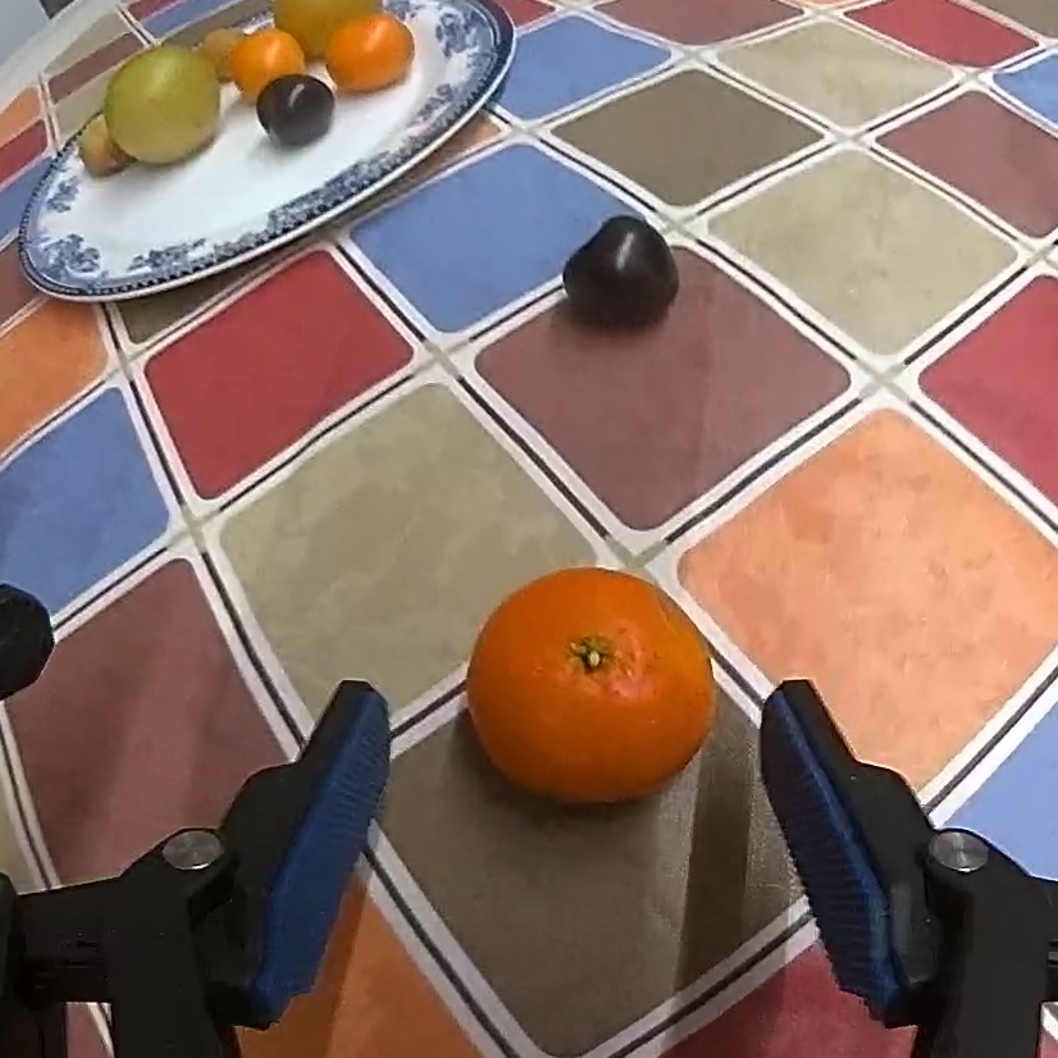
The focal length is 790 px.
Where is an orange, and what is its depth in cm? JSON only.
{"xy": [594, 697], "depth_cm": 11.5}
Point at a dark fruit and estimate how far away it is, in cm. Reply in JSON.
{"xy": [623, 269], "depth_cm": 17.9}
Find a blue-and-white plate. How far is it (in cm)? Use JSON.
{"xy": [138, 228], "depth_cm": 25.1}
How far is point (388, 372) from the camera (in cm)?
19.7
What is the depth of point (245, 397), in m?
0.200
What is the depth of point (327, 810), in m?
0.089
